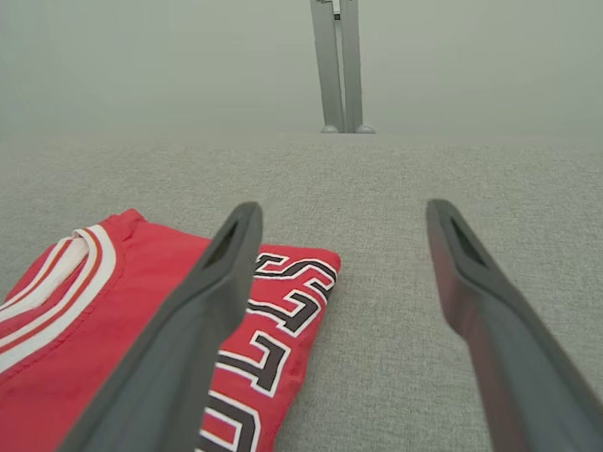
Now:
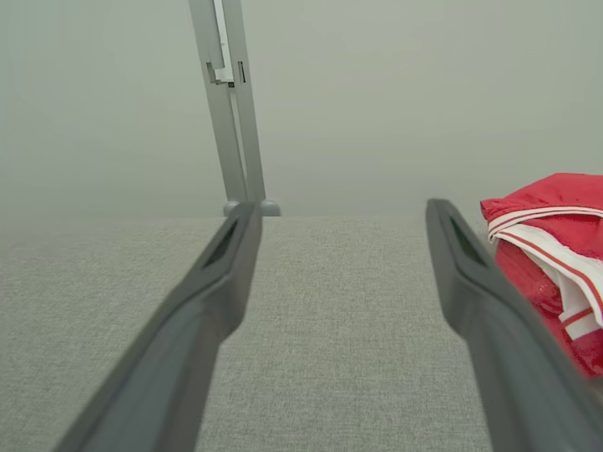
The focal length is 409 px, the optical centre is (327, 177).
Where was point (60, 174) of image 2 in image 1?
[168, 96]
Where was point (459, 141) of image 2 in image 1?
[580, 66]
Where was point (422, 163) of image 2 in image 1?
[534, 89]
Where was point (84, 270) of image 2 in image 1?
[226, 171]
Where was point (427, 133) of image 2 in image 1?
[544, 56]
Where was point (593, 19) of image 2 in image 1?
out of view
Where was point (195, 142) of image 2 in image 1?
[297, 65]
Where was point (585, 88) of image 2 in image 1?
out of view
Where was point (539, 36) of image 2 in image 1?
out of view
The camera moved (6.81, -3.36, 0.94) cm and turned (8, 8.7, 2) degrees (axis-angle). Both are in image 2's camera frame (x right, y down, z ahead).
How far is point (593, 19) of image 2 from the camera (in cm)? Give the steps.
Match in image 1: out of view, so can't triangulate
Estimated depth ≈ 62.9 cm
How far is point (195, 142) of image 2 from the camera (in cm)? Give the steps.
Match in image 1: (297, 65)
Lens distortion: small
Without the rotation = (297, 65) rotated by (-8, -8.7, -2) degrees = (232, 125)
Disparity in x = 232 - 195 = 37 px
Pixels from centre = 232 - 327 = -95 px
Depth = (focal length · move right - pixels from centre · move ahead) / disparity = (409 · 6.81 - (-95) · 0.94) / 37 = (2785.29 - (-89.3)) / 37 = 2874.59 / 37 = 77.7 cm
